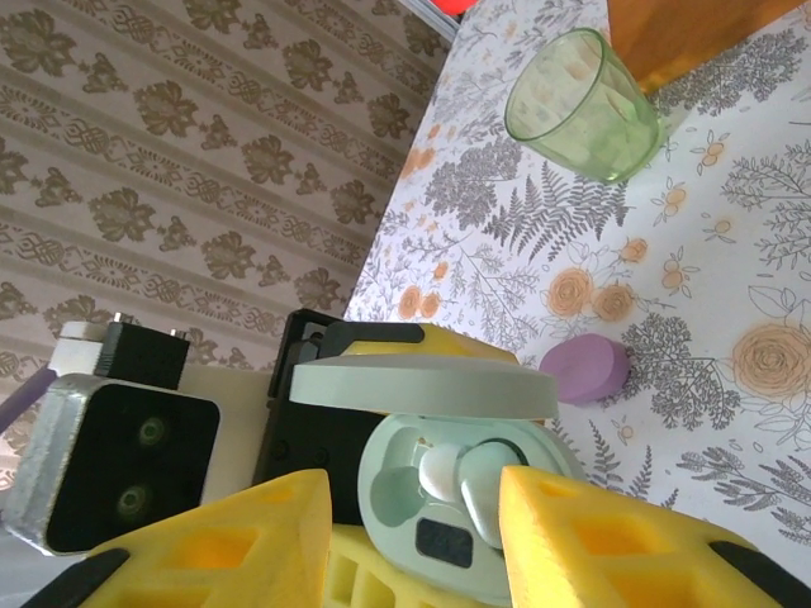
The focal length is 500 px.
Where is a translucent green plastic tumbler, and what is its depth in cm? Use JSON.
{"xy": [578, 108], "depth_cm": 30.6}
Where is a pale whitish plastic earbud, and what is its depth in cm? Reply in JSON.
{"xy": [454, 475], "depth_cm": 10.8}
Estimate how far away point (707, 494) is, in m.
0.26
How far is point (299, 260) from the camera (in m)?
0.72
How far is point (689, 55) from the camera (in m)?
0.35
